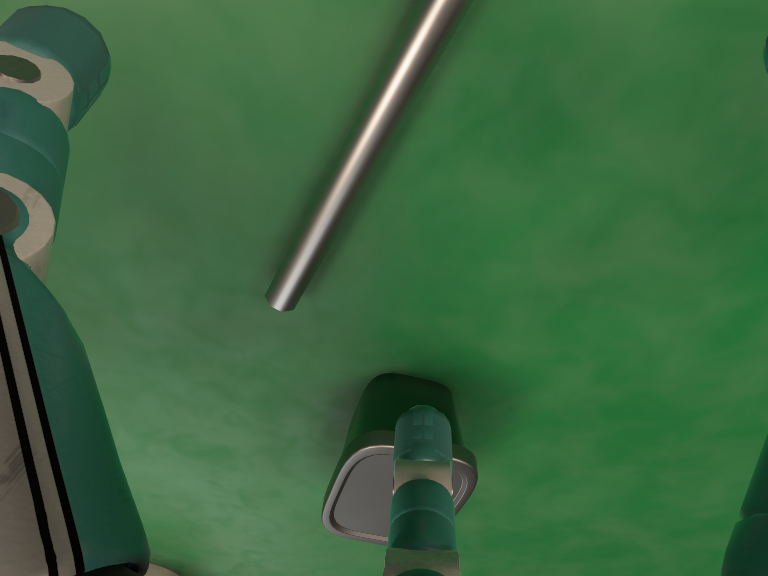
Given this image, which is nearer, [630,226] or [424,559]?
[424,559]

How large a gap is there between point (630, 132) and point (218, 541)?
0.431 m

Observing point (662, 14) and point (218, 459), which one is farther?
point (218, 459)

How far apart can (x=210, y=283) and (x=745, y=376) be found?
0.907 ft

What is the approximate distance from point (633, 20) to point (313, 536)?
410mm

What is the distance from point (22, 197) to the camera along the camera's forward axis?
0.073 m

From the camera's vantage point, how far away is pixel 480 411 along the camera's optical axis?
1.084ft

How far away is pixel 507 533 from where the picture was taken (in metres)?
0.428

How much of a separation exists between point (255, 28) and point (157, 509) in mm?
374

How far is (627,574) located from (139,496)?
1.273 feet

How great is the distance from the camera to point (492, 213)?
239mm

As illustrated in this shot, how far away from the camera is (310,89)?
20.8 cm

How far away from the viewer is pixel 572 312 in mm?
274

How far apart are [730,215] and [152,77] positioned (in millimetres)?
232

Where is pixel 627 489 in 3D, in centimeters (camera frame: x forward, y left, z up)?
(37.7, -16.1, -13.3)

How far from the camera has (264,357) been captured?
309 millimetres

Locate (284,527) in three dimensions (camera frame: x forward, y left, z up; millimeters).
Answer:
(443, 77, -185)

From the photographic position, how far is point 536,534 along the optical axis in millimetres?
427

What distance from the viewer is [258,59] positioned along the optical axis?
202mm

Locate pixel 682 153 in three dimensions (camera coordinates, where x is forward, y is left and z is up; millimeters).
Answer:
(216, -113, 51)

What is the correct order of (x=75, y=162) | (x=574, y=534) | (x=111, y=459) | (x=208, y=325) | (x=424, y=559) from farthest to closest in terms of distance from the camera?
(x=574, y=534) > (x=208, y=325) > (x=75, y=162) > (x=424, y=559) > (x=111, y=459)

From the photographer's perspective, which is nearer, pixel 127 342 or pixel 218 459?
pixel 127 342

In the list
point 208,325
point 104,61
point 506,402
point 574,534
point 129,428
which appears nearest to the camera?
point 104,61
